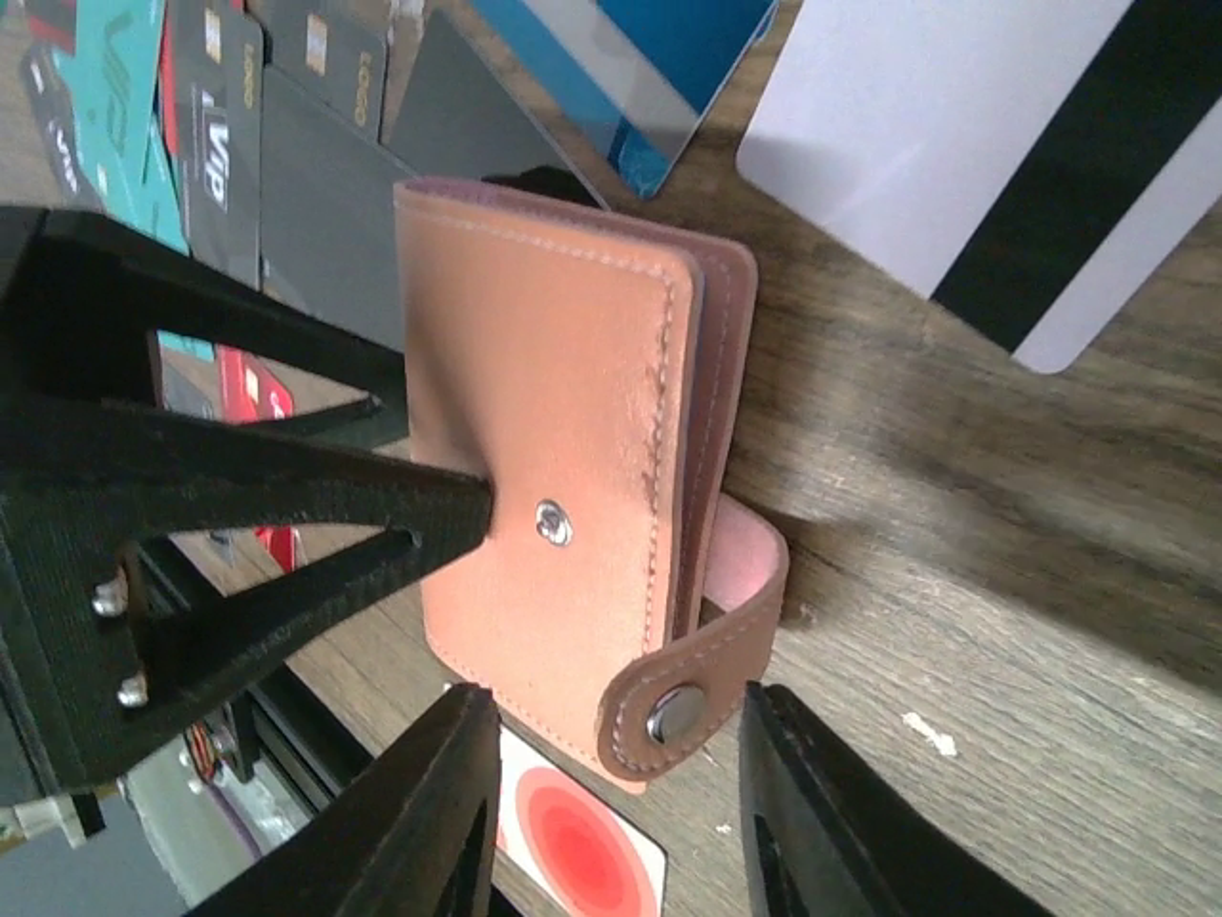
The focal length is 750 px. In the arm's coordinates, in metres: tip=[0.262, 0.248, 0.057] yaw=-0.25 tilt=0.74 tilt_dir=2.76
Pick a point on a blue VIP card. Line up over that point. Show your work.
Blue VIP card: pixel (634, 71)
Spot straight below the gripper: (657, 698)
Error right in the picture ≈ -0.034 m
Error up in the picture ≈ 0.082 m
Picture right, in the arm's axes = (cos(yaw), sin(yaw)) = (cos(-0.25), sin(-0.25)) = (0.969, -0.247)
Picture up, in the arm's axes = (-sin(yaw), cos(yaw)) = (0.247, 0.969)
Move = error right × picture right + error up × picture up = -0.034 × (0.969, -0.247) + 0.082 × (0.247, 0.969) = (-0.013, 0.088) m
Target = tip + move = (0.262, 0.248) + (-0.013, 0.088) = (0.249, 0.336) m
Distance to move = √((-0.013)² + 0.088²) = 0.089 m
Lined up before moving (within 0.02 m)? 0.089 ≥ 0.02, so no
